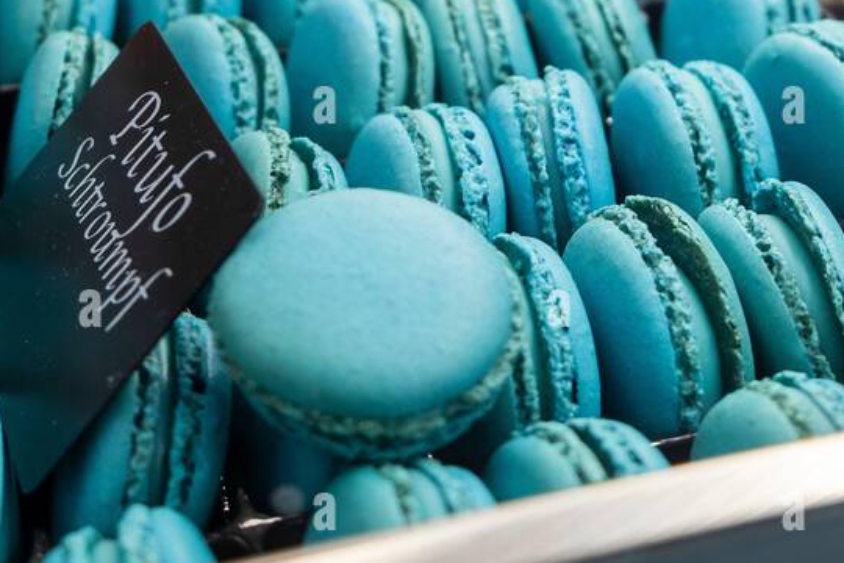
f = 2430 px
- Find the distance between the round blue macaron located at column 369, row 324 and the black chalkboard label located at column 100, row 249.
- Close to 4.8 centimetres.
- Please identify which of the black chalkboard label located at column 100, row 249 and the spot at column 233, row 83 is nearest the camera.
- Looks like the black chalkboard label located at column 100, row 249.
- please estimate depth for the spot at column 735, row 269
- The spot at column 735, row 269 sits about 40.5 centimetres away.
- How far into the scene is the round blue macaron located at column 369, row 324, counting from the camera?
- Somewhere near 36.7 centimetres.
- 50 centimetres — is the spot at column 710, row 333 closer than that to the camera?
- Yes
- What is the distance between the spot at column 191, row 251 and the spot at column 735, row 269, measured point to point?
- Somewhere around 9.4 centimetres.
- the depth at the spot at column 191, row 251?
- 36.5 centimetres, roughly.
